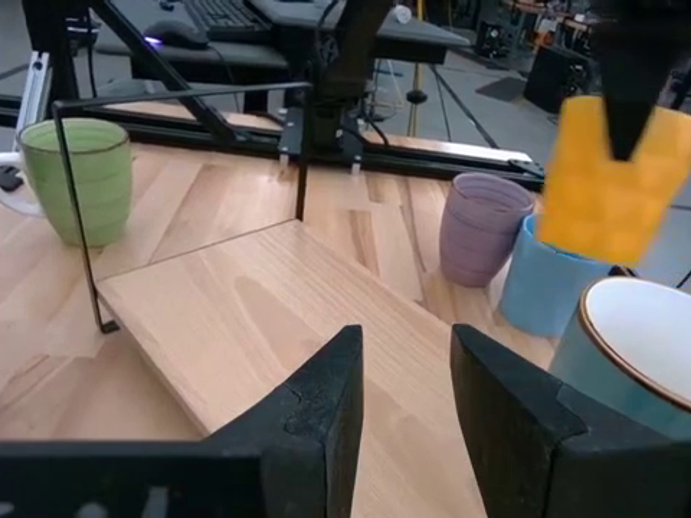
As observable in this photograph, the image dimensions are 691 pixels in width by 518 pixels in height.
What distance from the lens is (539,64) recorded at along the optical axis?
425.4 centimetres

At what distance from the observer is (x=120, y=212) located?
0.476 meters

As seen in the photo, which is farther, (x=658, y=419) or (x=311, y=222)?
(x=311, y=222)

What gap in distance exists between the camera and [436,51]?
1.121 meters

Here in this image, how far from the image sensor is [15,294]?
0.408 metres

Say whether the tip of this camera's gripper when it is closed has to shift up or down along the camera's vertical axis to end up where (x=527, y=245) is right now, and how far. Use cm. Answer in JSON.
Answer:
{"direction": "up", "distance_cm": 3.2}

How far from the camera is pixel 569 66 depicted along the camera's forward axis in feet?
13.083

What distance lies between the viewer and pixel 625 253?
0.992 ft

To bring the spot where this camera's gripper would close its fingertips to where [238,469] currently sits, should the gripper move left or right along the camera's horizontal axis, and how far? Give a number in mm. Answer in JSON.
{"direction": "left", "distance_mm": 24}

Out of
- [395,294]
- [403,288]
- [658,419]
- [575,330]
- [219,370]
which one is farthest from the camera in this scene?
[403,288]

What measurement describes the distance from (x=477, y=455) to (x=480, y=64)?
5.683 m

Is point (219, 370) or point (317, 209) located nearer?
point (219, 370)

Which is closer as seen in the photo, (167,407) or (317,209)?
(167,407)

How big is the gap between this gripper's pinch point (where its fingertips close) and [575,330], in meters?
0.143

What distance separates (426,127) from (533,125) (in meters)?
1.206

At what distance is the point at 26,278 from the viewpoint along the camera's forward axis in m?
0.427

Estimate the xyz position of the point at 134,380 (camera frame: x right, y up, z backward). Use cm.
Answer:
(-15.5, -9.0, -35.0)

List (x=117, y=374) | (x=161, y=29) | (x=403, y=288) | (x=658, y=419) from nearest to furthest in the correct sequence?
(x=658, y=419)
(x=117, y=374)
(x=403, y=288)
(x=161, y=29)

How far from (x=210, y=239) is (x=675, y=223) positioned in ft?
10.150

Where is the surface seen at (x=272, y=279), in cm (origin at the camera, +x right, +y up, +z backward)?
(-6.0, -1.8, -39.4)

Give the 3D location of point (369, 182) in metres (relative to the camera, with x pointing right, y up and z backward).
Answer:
(0.037, 0.116, -0.704)

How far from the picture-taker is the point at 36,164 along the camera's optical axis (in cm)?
41.8

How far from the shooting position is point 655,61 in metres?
0.245

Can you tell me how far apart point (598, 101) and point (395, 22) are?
0.972 meters

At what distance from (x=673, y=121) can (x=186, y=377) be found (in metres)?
0.341

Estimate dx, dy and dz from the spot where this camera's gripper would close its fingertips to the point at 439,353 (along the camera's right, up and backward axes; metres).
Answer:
(0.056, -0.052, -0.244)

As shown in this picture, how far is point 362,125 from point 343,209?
258 millimetres
